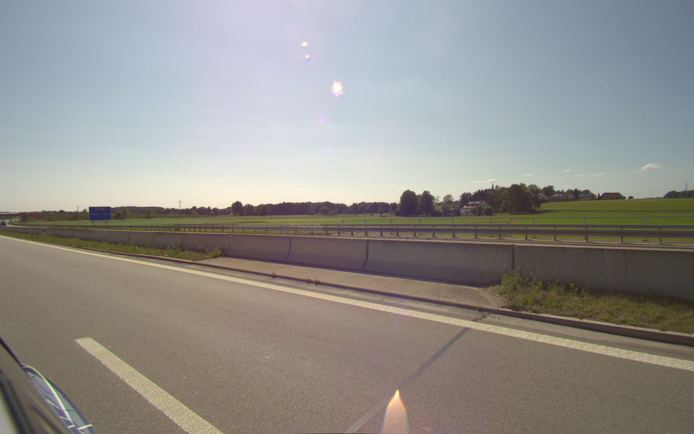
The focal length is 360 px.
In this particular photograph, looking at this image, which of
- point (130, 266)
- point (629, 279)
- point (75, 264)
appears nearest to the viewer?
point (629, 279)

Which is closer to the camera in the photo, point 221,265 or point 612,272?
point 612,272

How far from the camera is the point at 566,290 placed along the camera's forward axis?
5892mm

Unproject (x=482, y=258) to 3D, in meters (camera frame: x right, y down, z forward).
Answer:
(2.82, 0.84, 7.22)

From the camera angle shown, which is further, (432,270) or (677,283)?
(432,270)

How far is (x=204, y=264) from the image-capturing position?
11.7m

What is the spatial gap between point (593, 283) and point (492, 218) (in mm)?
15801

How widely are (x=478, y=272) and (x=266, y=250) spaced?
7.01 metres

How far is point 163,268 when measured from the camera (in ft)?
37.8

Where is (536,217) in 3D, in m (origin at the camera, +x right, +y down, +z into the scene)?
(10.53, 0.11, 19.47)

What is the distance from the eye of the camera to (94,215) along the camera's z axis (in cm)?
7140

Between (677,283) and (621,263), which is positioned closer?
(677,283)

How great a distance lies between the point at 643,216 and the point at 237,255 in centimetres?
1794

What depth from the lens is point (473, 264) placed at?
24.2ft

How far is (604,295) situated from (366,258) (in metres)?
4.94

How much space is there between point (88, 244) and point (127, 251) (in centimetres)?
733

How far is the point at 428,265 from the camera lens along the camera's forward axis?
315 inches

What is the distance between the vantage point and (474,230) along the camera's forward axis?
808 inches

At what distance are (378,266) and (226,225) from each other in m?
32.3

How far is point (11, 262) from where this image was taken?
14.3 m

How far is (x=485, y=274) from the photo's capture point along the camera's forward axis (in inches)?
279

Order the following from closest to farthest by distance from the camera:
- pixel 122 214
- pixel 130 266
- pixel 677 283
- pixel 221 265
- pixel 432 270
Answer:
1. pixel 677 283
2. pixel 432 270
3. pixel 221 265
4. pixel 130 266
5. pixel 122 214

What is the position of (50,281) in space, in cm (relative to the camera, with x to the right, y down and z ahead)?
(-748, 164, 926)
